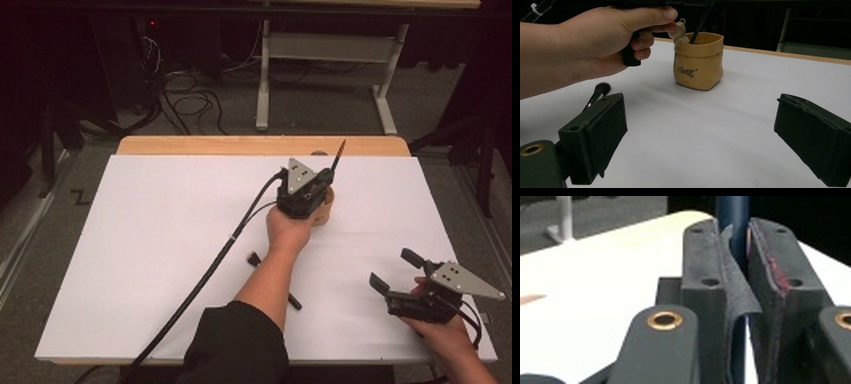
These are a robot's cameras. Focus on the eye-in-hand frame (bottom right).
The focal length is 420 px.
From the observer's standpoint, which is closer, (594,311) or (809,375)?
(809,375)

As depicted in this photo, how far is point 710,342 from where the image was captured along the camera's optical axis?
81mm

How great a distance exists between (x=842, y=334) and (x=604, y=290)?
0.27 meters

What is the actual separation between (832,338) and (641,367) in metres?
0.03

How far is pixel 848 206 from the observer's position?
1.06 meters

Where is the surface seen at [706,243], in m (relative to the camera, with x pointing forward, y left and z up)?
(0.096, -0.005, 0.011)

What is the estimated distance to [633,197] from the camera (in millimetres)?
2210

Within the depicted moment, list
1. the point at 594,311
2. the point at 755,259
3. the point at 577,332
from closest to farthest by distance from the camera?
the point at 755,259, the point at 577,332, the point at 594,311

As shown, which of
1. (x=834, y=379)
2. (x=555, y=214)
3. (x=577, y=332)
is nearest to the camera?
(x=834, y=379)

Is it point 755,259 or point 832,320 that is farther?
point 755,259

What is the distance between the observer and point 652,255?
1.345 feet

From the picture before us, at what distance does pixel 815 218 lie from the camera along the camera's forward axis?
3.752 ft

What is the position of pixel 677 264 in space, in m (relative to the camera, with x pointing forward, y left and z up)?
(0.365, 0.006, 0.023)

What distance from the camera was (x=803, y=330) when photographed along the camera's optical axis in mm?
80

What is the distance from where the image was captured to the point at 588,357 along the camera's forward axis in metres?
0.27

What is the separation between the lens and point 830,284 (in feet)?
1.19

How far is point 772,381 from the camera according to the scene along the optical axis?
3.34 inches

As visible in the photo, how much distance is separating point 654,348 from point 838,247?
3.750 ft

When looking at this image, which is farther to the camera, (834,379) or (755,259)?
(755,259)

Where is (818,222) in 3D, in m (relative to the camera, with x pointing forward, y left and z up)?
(1.141, -0.370, 0.188)

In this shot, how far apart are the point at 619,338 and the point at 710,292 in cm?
21.2
